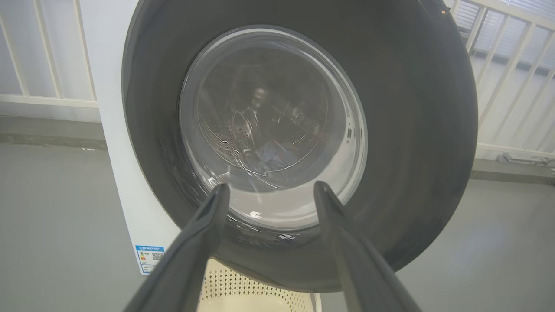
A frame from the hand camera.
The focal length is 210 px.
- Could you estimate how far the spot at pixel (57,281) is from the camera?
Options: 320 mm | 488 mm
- 488 mm
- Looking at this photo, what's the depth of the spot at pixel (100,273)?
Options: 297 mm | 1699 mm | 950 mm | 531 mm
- 531 mm
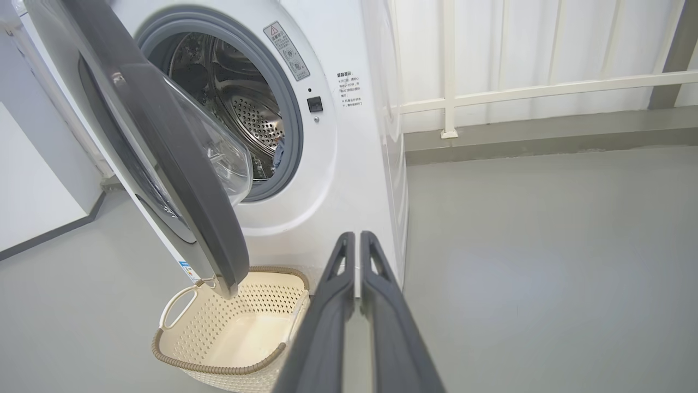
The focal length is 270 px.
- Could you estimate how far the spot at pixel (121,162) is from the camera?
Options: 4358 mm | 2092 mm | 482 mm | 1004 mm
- 482 mm
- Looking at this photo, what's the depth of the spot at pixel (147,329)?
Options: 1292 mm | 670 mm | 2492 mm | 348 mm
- 670 mm
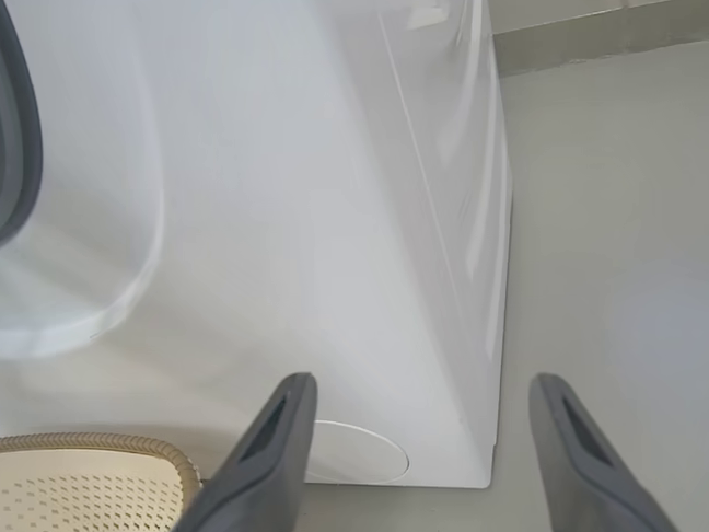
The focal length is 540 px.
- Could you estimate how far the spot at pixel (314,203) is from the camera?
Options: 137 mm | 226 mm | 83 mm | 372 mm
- 226 mm
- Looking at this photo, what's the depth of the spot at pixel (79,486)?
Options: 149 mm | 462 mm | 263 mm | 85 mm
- 462 mm
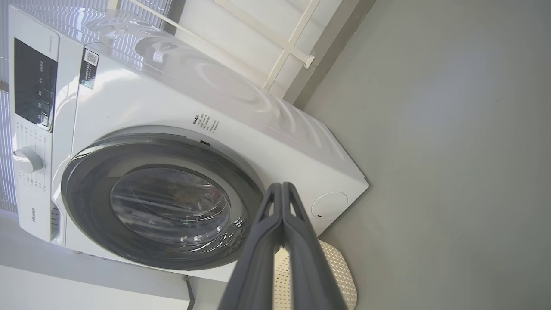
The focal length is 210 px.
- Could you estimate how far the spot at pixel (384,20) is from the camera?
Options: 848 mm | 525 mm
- 848 mm
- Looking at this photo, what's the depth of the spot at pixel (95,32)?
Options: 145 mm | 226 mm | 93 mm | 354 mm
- 354 mm
